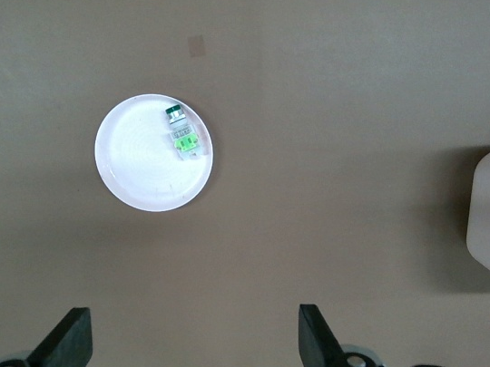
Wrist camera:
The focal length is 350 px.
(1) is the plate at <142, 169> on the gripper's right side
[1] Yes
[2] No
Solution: [2] No
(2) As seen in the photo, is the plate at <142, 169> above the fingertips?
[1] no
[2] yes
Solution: [2] yes
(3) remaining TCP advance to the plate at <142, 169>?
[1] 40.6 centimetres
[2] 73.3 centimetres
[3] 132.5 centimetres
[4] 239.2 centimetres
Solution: [1] 40.6 centimetres
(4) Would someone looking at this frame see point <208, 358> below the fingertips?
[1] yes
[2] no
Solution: [1] yes
